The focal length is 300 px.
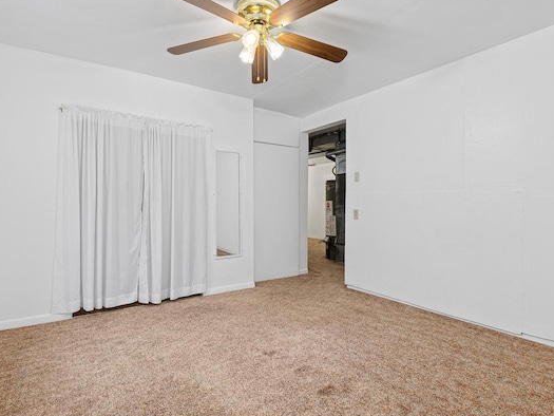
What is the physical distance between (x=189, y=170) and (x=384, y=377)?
2.98 metres

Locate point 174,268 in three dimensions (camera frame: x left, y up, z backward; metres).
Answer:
(1.22, -0.73, -3.59)

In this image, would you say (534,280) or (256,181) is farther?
(256,181)

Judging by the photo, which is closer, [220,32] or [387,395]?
[387,395]

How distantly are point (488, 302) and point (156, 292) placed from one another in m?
3.43

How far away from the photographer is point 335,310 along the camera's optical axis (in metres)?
3.29

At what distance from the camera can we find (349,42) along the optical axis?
8.89ft

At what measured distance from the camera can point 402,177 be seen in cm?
358

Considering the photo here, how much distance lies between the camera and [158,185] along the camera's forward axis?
3499 mm

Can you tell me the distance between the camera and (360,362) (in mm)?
2176

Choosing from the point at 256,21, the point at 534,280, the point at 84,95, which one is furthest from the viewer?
the point at 84,95

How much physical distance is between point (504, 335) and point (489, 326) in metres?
0.16

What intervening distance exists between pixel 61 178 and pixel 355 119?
140 inches

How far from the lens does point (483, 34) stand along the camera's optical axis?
8.40 feet

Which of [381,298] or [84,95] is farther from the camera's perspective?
[381,298]

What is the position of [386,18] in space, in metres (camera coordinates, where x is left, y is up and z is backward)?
(-0.86, 1.48, -2.34)

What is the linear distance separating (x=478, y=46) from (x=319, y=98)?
6.20ft

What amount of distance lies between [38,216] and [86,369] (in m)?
1.64

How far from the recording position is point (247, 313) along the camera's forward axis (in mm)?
3211

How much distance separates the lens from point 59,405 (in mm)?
1716

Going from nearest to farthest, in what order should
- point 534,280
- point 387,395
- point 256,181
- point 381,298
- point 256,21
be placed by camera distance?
1. point 387,395
2. point 256,21
3. point 534,280
4. point 381,298
5. point 256,181

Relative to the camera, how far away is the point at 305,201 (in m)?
5.09

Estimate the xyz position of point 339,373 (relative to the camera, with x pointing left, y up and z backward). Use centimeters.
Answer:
(-43, -113, -204)
